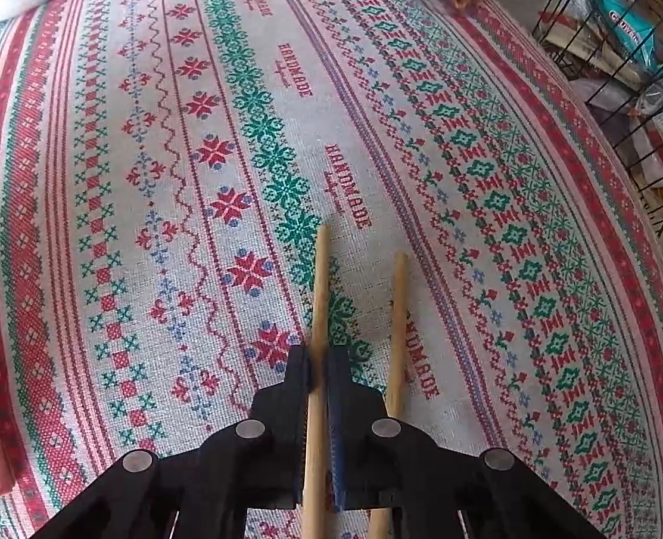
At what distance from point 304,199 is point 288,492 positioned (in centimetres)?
11.1

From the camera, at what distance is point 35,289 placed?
0.119 meters

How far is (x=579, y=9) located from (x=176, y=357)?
20.89 inches

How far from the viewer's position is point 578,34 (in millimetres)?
291

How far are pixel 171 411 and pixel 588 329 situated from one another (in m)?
0.190

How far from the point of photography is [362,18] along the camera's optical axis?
18.8cm

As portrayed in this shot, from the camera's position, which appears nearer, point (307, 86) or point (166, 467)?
point (166, 467)

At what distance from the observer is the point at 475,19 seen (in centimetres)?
21.1

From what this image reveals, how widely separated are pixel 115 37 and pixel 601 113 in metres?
0.492

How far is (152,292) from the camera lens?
0.128 m

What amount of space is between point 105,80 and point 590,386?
0.974ft

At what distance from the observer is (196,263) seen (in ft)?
0.439

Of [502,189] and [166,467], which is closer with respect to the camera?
[166,467]

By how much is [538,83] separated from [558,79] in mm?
30

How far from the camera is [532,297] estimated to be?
0.488ft

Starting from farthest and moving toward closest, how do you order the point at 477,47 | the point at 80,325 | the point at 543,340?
the point at 477,47 → the point at 543,340 → the point at 80,325

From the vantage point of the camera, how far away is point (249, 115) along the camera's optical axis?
15.6 centimetres

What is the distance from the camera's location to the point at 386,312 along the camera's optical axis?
139 mm

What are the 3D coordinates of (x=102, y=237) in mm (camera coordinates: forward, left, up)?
(130, 95, 13)

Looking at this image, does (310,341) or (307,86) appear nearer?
(310,341)

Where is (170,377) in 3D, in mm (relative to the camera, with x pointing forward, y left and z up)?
(120, 58, -40)

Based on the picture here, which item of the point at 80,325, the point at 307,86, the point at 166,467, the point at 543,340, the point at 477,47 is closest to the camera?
the point at 166,467

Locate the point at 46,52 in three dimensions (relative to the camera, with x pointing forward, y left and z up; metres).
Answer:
(0.152, 0.186, 0.142)
